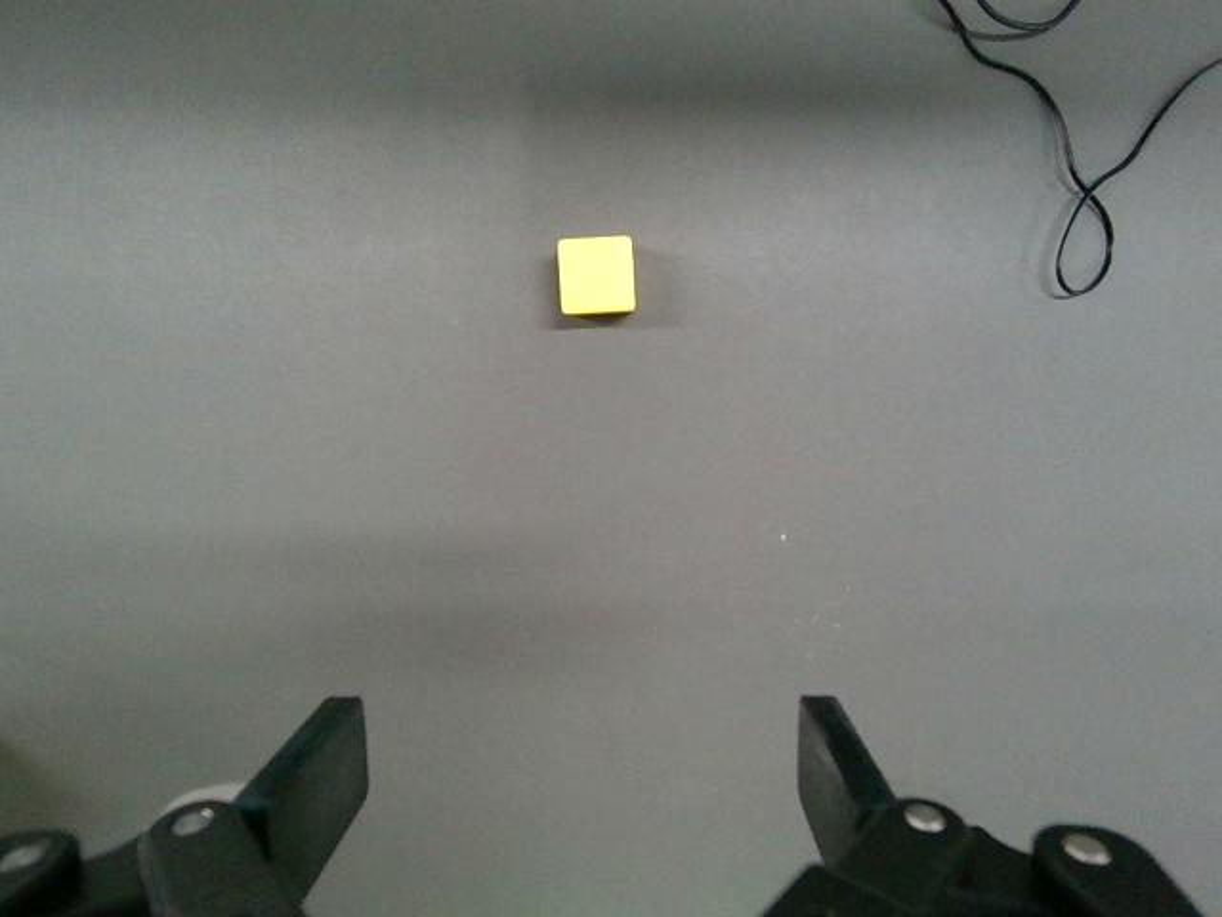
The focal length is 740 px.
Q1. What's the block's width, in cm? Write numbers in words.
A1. five centimetres

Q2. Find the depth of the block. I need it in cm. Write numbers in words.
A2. fifty centimetres

